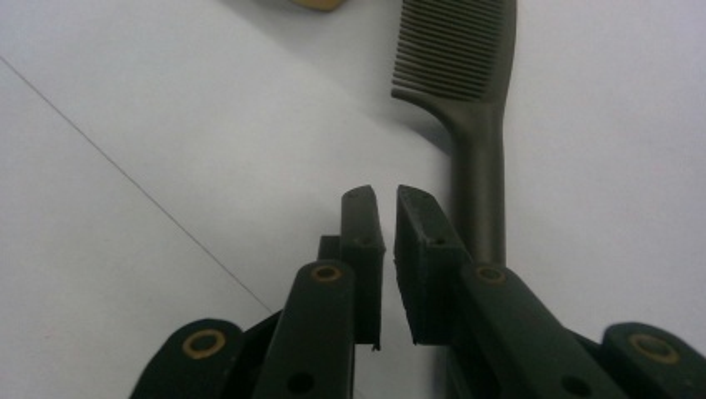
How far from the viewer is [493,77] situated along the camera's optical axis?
136 millimetres

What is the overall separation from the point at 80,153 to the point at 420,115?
5.44 inches

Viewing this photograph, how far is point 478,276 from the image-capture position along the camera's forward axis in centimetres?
7.1

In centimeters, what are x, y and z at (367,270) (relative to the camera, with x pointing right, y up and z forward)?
(0.3, -1.5, 7.6)

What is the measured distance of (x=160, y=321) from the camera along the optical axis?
0.431ft

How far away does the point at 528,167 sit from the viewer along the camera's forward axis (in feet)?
0.461

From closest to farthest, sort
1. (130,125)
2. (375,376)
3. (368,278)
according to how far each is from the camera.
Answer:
(368,278)
(375,376)
(130,125)

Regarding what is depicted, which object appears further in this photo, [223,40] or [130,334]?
[223,40]

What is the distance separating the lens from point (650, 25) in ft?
0.499

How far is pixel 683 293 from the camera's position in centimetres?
13.0

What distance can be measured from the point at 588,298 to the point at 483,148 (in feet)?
0.218

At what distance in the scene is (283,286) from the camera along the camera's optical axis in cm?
13.3

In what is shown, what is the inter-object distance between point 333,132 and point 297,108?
0.018m

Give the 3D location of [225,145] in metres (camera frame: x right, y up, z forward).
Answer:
(-0.051, 0.021, 0.145)

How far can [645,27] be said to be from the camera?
152 mm

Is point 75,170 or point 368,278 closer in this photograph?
point 368,278

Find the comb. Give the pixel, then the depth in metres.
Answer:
[470,75], 0.136 metres
